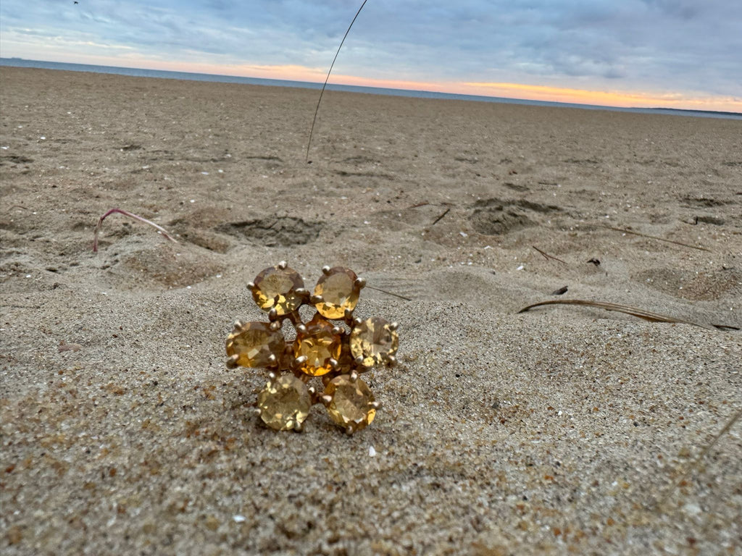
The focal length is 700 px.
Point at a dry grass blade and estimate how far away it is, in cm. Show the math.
Location: (629, 311)
Endpoints: (518, 311), (738, 329)
Apparent span = √((738 − 518)² + (329 − 311)²) = 221 px
Actual span ≈ 4.6 cm
Depth = focal length × actual span / apparent span = 700 × 4.6 / 221 = 14.6 cm
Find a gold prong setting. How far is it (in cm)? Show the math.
Location: (312, 348)
Endpoints: (272, 267), (353, 431)
Apparent span = √((353 − 272)² + (431 − 267)²) = 183 px
Actual span ≈ 2.6 cm
Depth = focal length × actual span / apparent span = 700 × 2.6 / 183 = 9.9 cm
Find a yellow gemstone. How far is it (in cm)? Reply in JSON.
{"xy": [255, 344], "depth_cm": 9.7}
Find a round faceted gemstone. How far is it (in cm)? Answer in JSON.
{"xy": [317, 346], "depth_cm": 10.0}
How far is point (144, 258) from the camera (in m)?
0.187
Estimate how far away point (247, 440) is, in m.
0.094
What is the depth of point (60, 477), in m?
0.086
